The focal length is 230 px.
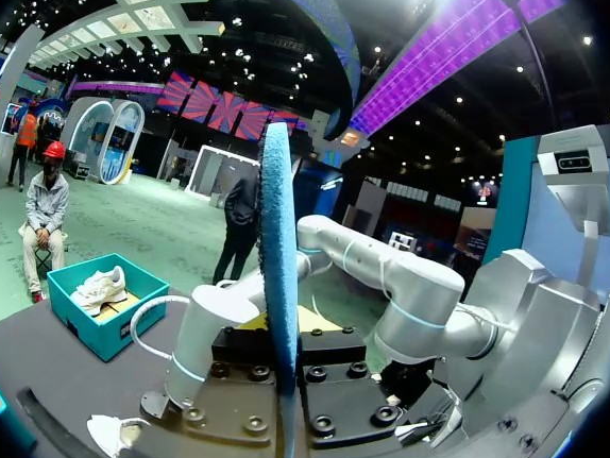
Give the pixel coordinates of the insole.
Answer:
[278, 291]

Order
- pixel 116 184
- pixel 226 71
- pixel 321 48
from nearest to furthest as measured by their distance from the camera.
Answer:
1. pixel 321 48
2. pixel 116 184
3. pixel 226 71

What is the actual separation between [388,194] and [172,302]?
20.736ft

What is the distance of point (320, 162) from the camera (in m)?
6.410

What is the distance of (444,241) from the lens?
491.6 centimetres

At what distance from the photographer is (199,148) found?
6.522 meters

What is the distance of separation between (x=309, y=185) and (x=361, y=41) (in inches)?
164.43

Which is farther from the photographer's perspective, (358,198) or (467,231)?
(358,198)

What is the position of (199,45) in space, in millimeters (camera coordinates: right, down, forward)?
(-2735, -4809, 3906)

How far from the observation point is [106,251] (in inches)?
82.50

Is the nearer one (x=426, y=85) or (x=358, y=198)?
(x=426, y=85)

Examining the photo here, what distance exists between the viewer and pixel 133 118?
3913 mm

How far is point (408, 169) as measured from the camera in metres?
6.049

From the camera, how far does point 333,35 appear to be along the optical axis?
2870 millimetres

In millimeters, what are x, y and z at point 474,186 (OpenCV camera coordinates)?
(4566, -1116, 4713)

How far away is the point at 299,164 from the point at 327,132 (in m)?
1.285

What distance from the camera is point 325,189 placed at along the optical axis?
21.078 feet

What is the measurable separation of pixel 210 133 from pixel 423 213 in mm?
6966
